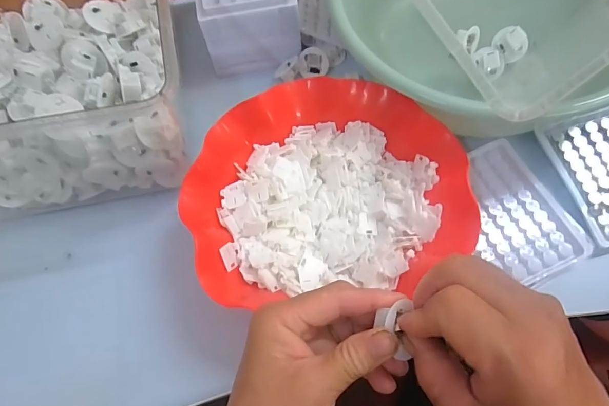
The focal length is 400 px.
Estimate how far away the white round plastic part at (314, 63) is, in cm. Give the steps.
Edge pixels: (299, 61), (329, 61)
Physical size ≈ 3.2 cm
Size in the image = 329 − 299 = 30 px
Distance from the camera = focal length × physical size ÷ size in the image = 400 × 3.2 ÷ 30 = 42.7 cm
